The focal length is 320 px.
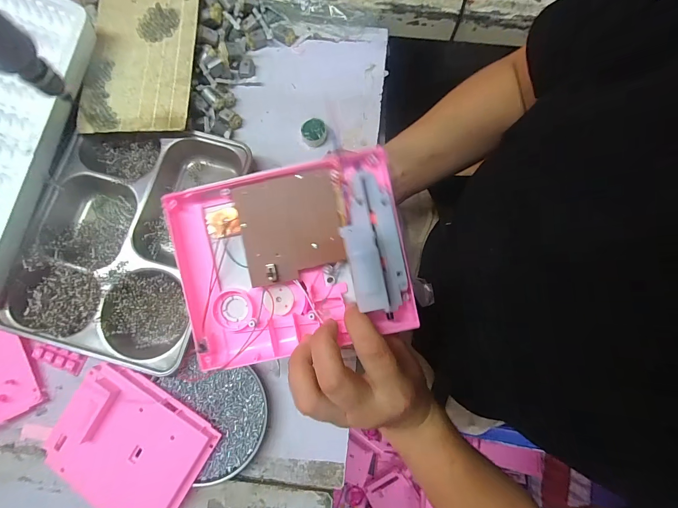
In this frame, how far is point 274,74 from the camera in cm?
44.9

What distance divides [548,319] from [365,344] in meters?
0.304

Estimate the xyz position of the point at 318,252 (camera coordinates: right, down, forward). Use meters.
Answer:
(-0.015, -0.001, 0.229)

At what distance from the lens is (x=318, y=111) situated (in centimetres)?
43.9

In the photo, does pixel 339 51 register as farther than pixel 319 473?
Yes

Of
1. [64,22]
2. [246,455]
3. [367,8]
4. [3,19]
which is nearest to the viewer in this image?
[3,19]

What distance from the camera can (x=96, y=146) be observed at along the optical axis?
39.3 cm

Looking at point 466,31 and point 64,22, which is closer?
point 64,22

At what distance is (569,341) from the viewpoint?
0.372 meters

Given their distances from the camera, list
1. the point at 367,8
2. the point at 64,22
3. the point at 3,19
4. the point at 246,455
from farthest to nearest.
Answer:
the point at 367,8 → the point at 64,22 → the point at 246,455 → the point at 3,19

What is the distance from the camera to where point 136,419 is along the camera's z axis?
32.1 cm

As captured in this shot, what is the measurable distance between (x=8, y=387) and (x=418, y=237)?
533 mm

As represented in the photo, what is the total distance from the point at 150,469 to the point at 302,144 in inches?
16.14

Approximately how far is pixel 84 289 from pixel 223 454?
0.777 ft

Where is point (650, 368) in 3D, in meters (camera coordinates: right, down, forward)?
(0.315, 0.116, 0.328)

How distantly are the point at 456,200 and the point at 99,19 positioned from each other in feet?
1.739

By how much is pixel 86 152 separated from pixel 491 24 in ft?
1.902

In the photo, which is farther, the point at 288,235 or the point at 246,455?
the point at 246,455

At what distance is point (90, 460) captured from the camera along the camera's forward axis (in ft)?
1.041

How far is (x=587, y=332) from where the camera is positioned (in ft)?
1.207

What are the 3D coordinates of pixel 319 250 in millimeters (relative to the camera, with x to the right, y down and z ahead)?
(-14, -2, 229)

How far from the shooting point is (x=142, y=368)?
0.332 metres

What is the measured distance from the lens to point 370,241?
20.6 centimetres
